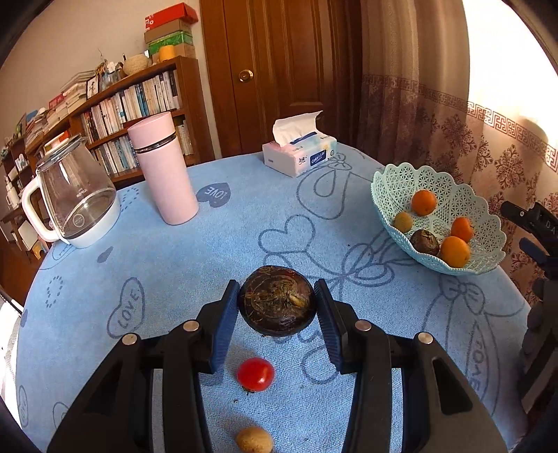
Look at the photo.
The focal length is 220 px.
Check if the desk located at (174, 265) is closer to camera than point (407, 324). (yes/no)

No

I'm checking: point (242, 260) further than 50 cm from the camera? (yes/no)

No

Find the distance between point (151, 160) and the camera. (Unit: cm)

The camera is 23.3 cm from point (151, 160).

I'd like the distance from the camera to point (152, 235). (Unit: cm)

Close to 28.9 cm.

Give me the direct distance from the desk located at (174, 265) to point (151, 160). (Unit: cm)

It comes to 14.0 cm.

